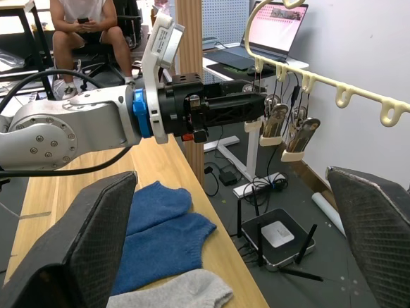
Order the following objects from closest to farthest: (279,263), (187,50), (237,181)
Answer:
(187,50)
(279,263)
(237,181)

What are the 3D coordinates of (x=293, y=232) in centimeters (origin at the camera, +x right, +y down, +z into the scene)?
(35.3, 31.2, 109.5)

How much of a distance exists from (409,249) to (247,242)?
1.068m

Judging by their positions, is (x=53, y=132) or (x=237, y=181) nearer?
(x=53, y=132)

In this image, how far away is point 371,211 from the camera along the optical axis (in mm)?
78

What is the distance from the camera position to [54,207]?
46.3 centimetres

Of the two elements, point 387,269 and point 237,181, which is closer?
point 387,269

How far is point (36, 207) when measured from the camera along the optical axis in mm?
461

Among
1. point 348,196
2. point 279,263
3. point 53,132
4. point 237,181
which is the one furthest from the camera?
point 237,181

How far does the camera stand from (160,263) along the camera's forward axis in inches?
14.52

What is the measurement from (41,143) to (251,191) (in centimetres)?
115.3

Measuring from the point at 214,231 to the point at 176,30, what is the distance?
0.293m

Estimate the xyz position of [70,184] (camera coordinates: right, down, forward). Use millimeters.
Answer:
(-249, 56, 512)

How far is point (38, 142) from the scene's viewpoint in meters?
0.243

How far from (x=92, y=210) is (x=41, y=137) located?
209 mm

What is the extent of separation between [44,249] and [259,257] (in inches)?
40.20

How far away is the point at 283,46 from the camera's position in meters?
1.234

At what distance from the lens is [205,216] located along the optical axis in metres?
0.445

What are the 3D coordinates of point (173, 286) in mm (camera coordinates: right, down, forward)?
(-38, 163, 342)

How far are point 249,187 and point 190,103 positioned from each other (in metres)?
1.125

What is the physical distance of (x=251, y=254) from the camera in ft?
3.444

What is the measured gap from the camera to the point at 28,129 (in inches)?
9.33
